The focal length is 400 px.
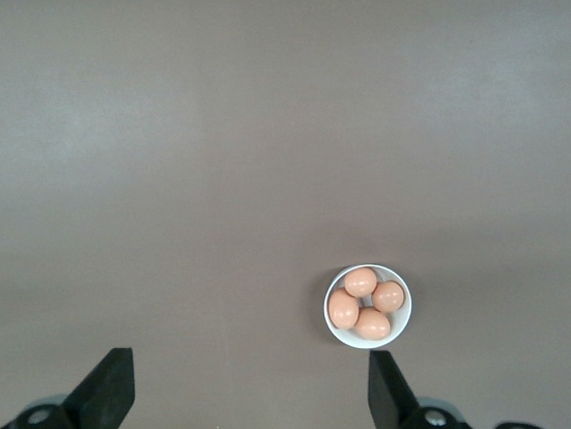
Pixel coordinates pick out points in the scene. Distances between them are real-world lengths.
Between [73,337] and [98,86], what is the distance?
0.362 metres

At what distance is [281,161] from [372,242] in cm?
17.3

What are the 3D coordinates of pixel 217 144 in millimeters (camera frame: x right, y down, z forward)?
(-94, -96, 548)

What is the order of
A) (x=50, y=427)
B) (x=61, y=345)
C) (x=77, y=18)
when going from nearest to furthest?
(x=50, y=427) → (x=77, y=18) → (x=61, y=345)

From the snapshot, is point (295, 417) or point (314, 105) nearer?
point (314, 105)

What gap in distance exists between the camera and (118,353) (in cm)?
14.0

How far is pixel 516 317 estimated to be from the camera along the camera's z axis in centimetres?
59.1

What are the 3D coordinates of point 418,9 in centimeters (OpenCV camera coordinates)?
(17.6, -27.1, 52.8)

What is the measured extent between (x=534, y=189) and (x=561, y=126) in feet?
0.301

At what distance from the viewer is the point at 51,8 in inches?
20.38

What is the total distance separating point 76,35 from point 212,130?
0.218 m

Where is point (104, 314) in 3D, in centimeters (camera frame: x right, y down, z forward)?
(-26.4, 14.6, 57.9)

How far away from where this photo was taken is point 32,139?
54.1 centimetres

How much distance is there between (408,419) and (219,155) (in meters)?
0.479

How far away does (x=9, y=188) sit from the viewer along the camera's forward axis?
55.1 cm

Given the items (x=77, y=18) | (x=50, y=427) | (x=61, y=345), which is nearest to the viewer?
(x=50, y=427)

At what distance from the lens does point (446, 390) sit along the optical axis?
0.605 m

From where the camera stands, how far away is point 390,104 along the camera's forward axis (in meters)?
0.545

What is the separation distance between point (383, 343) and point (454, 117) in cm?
32.4

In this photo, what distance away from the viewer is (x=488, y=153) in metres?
0.557

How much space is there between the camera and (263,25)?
20.73 inches

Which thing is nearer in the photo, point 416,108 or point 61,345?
point 416,108
